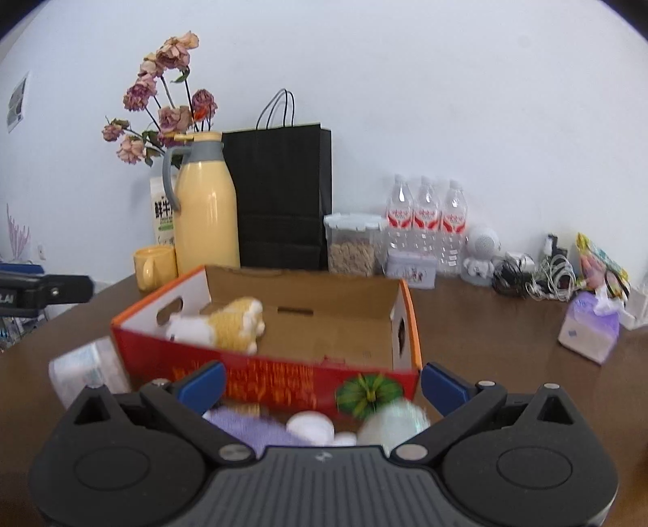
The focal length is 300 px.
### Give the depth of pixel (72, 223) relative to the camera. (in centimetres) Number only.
96.6

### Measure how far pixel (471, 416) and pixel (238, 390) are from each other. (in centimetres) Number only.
24.5

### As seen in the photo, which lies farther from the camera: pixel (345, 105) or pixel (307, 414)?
pixel (345, 105)

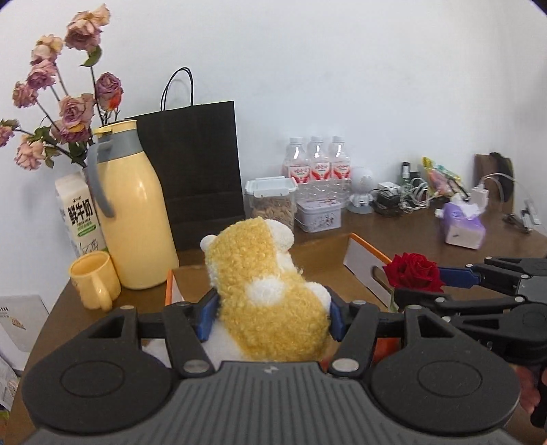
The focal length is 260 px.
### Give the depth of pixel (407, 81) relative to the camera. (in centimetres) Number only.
67.7

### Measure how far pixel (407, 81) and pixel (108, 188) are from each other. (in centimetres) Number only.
91.4

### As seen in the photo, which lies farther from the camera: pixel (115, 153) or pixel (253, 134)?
pixel (253, 134)

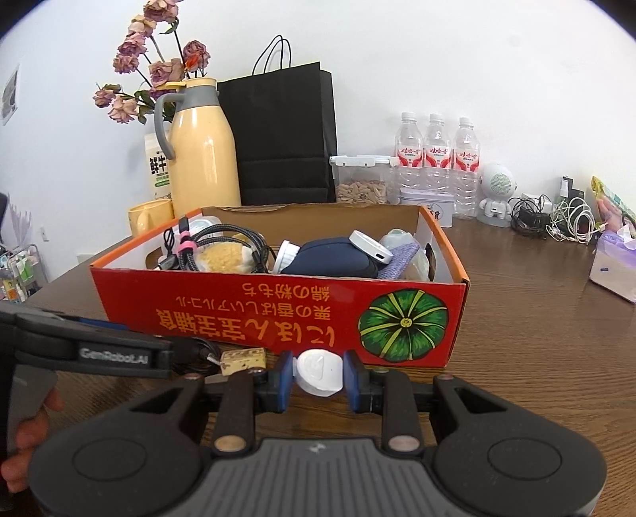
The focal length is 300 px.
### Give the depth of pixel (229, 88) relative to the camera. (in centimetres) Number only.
53.1

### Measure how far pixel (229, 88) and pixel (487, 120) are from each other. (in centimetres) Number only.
58.6

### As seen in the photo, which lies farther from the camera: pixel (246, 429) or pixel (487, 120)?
pixel (487, 120)

